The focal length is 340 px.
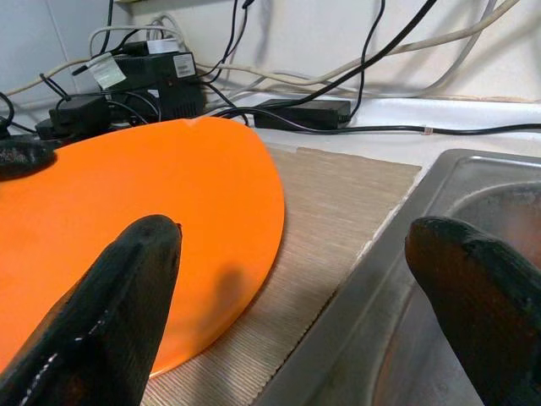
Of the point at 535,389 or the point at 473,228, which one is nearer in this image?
the point at 535,389

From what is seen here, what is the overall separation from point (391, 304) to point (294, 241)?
0.080 m

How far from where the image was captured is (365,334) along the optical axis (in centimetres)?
16.2

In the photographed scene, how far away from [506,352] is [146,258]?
0.242 feet

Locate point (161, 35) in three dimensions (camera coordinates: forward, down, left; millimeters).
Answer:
(636, -310, 207)

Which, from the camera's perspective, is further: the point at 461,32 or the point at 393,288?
the point at 461,32

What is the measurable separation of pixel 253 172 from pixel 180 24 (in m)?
0.508

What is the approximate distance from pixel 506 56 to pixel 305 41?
9.88 inches

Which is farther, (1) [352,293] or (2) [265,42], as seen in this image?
(2) [265,42]

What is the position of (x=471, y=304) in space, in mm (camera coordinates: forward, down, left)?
(72, 23, -43)

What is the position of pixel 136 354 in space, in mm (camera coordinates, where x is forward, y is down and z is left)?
(68, 31, 27)

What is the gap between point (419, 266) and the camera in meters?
0.093

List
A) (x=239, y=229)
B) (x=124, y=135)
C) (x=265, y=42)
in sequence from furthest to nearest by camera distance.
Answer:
(x=265, y=42)
(x=124, y=135)
(x=239, y=229)

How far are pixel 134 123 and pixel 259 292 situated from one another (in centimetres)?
38.4

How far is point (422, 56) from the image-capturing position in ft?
1.321

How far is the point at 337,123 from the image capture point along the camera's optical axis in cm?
43.7

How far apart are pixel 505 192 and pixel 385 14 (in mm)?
259

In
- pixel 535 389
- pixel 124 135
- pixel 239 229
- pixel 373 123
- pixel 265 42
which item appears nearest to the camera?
pixel 535 389

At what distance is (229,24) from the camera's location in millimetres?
549

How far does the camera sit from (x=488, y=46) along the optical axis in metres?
0.363

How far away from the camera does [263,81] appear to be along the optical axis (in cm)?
54.2

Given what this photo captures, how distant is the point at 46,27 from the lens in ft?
1.950

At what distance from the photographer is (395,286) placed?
0.190m
